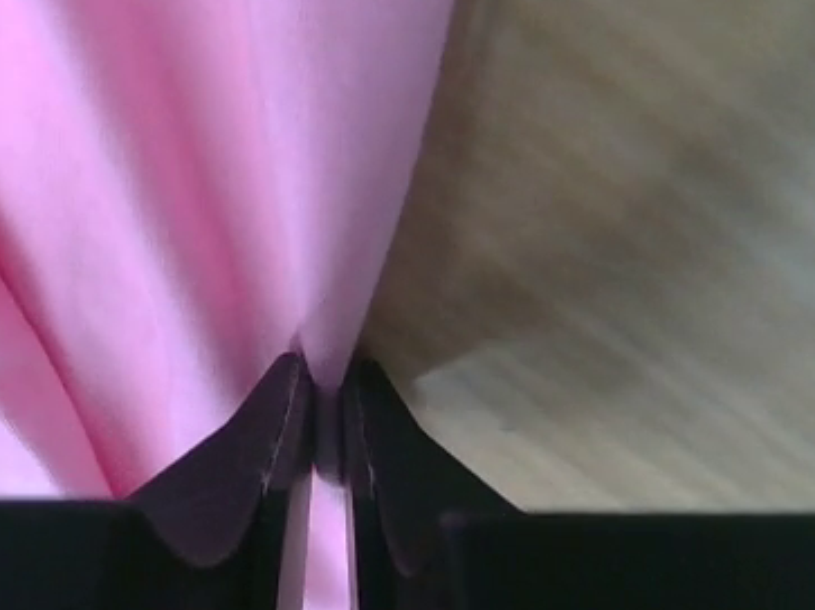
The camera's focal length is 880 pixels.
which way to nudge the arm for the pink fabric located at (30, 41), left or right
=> Left!
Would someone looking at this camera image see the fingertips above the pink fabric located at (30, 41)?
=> No.
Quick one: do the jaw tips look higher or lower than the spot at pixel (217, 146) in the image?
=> The jaw tips are lower in the image.
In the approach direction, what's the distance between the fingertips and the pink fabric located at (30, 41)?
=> 2.8 centimetres more.
